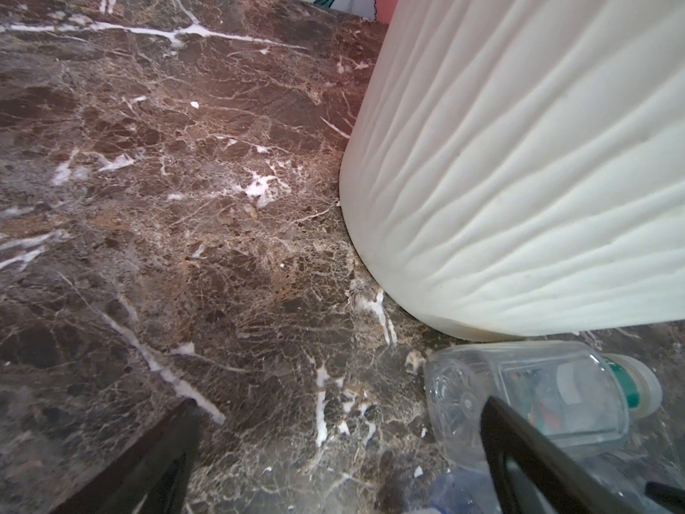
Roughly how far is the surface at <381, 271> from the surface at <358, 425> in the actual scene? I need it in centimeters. 9.0 centimeters or so.
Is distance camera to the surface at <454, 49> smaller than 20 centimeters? Yes.
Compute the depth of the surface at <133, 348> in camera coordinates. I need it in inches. Roughly 6.0 inches.
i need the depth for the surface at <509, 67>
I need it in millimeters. I'd estimate 85 millimeters.
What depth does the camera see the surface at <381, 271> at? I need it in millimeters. 200 millimeters from the camera.
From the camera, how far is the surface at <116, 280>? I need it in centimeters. Estimated at 16.2 centimeters.
